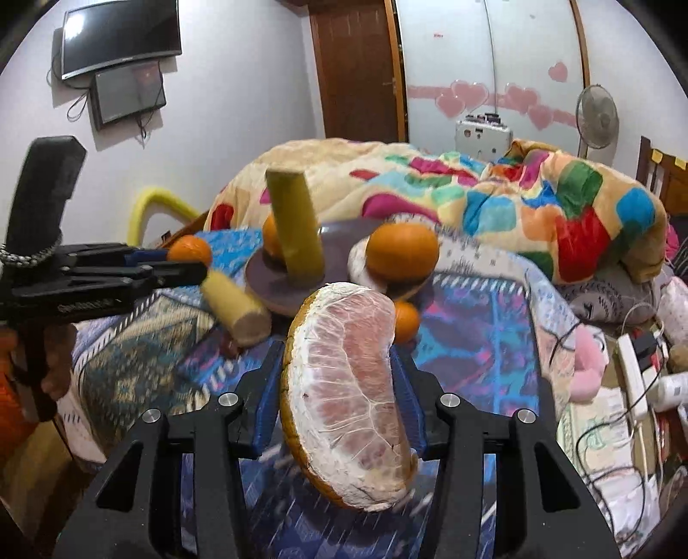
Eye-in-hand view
[request] whats closer to the camera point x=228, y=120 or the peeled pomelo wedge
[reply] The peeled pomelo wedge.
[request] what is distance of point x=285, y=104 to the camera
Roughly is fine.
[reply] ~1.97 metres.
[request] How much distance separates the camera from the plate? Roughly is fine.
[reply] ~0.26 metres.
